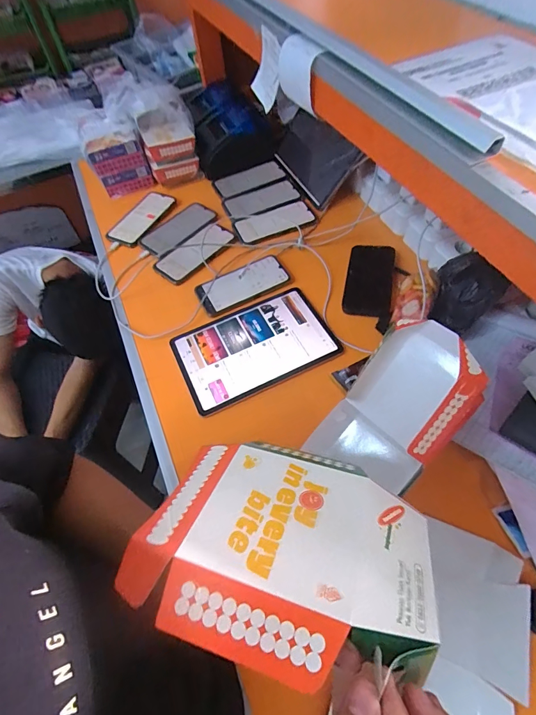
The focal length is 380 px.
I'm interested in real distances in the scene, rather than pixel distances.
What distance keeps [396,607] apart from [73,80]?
1499 mm

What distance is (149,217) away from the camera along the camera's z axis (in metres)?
0.822

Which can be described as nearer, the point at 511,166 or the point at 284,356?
the point at 511,166

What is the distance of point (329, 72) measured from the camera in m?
0.490

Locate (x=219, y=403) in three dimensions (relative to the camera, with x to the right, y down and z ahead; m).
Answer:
(-0.075, 0.071, 0.579)

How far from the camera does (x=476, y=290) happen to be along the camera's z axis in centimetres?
51.2

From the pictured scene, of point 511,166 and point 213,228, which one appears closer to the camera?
point 511,166

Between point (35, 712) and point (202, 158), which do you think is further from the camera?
point (202, 158)

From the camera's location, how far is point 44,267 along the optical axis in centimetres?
103.2

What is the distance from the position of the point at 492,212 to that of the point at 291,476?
0.953 ft

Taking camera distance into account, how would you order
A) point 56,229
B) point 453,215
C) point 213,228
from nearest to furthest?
point 453,215 < point 213,228 < point 56,229

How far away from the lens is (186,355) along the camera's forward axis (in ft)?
2.080

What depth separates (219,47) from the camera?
0.915m

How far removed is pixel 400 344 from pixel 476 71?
0.344 meters

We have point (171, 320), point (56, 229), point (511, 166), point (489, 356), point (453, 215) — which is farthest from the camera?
point (56, 229)

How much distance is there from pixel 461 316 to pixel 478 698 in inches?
17.10

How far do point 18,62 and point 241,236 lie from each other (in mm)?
1077

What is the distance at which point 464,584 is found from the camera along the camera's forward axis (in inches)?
17.19

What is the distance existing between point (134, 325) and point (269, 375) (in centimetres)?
29.1

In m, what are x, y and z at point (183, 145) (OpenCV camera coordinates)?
(-0.188, -0.472, 0.837)

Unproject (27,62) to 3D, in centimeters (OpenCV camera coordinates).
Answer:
(-77.7, -95.3, 121.7)

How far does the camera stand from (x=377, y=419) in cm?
43.0

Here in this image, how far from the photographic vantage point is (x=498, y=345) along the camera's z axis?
1.783 ft
